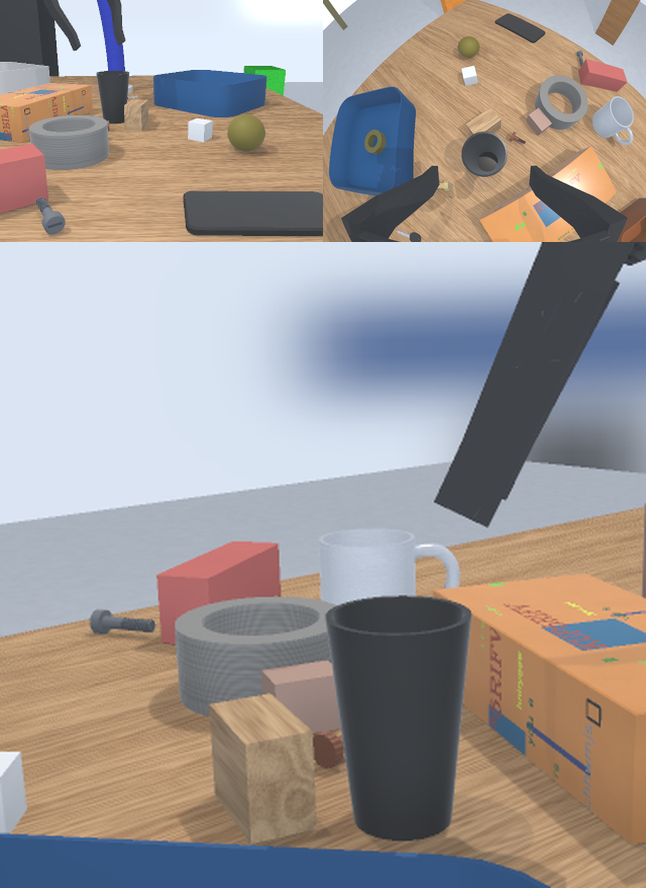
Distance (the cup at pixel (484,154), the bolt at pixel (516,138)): 7 centimetres
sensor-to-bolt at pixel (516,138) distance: 32 centimetres
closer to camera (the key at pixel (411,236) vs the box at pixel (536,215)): The box
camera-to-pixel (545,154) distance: 32 centimetres
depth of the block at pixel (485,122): 30 centimetres
